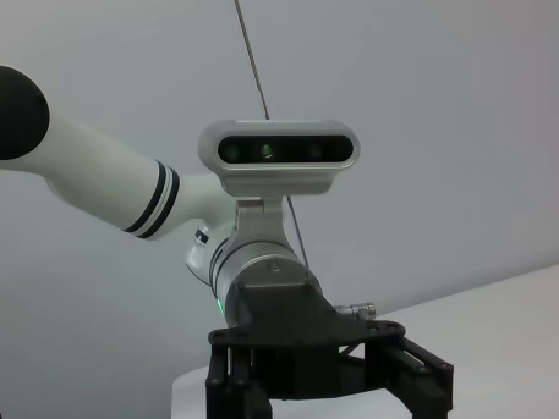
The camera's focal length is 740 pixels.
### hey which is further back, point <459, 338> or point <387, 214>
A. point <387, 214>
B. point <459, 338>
A

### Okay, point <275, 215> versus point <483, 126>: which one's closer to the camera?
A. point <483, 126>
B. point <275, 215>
B

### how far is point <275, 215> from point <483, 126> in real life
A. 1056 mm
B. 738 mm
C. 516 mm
C

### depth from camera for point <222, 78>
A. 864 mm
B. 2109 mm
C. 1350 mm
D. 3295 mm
A

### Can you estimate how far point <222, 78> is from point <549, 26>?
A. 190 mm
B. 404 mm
B

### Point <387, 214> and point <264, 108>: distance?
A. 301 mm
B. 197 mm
B

